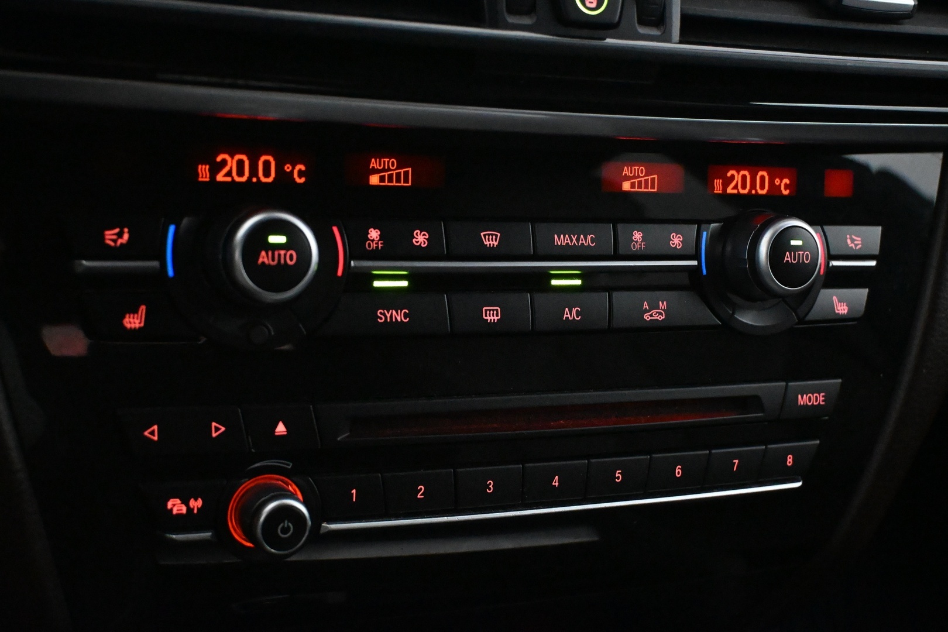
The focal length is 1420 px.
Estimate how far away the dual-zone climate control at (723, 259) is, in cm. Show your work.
Edges: (169, 280), (826, 280)
True span ≈ 16.7 cm
Span in pixels = 826 - 169 = 657 px
Depth = focal length · true span / span in pixels = 1420 · 16.7 / 657 = 36.1 cm
